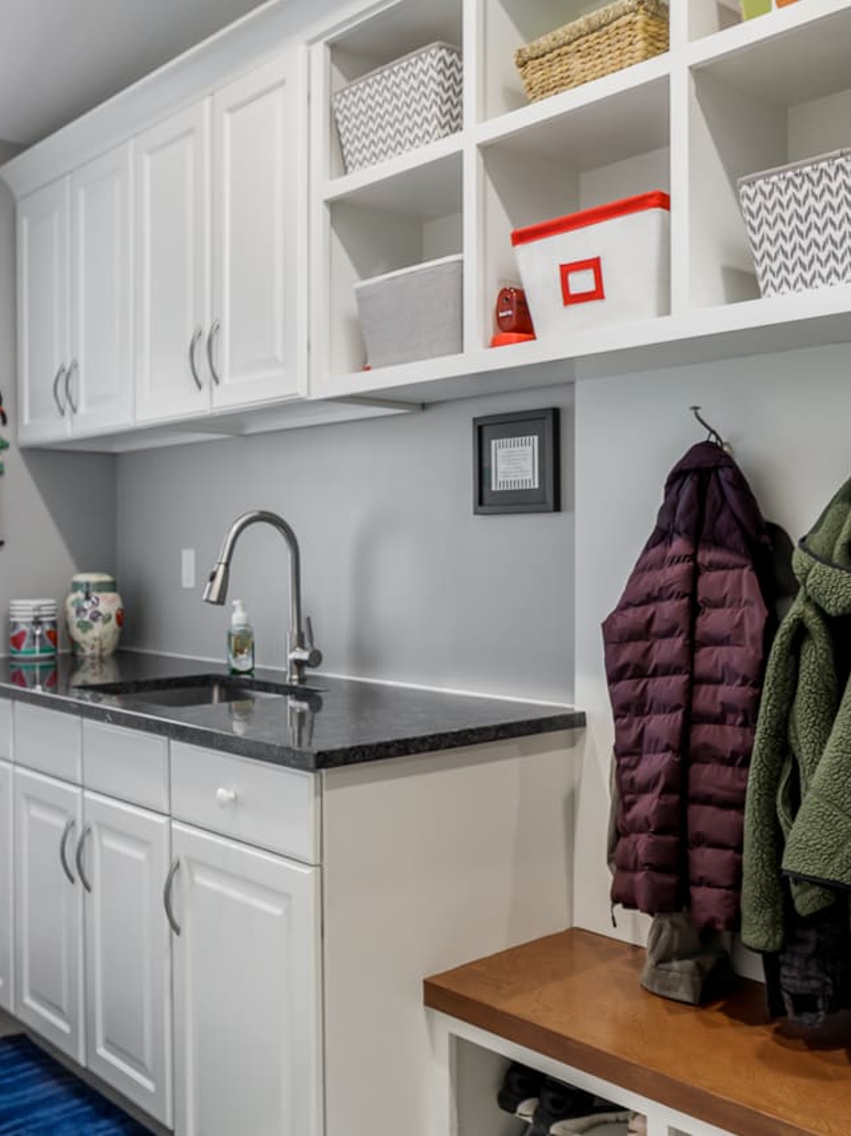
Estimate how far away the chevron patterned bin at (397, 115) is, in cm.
225.6
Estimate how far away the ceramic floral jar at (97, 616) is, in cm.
345.5
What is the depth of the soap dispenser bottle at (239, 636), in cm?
297.5
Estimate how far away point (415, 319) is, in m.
2.211
